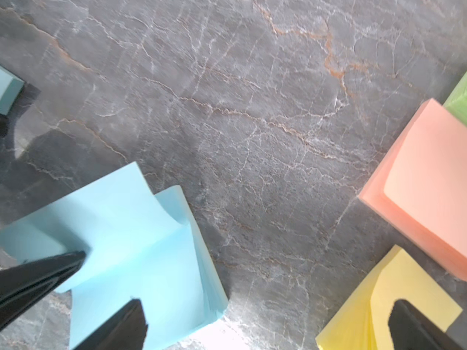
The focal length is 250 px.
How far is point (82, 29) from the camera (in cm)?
17.3
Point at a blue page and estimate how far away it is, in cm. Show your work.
Pixel: (108, 220)
Opposite edges: (68, 194), (107, 269)
Apparent size = √((107 − 68)² + (269 − 194)²) = 85 px
Real size ≈ 4.6 cm
Distance from the camera = focal length × real size ÷ apparent size = 250 × 4.6 ÷ 85 = 13.5 cm
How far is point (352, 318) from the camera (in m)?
0.144
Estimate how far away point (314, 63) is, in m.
0.176
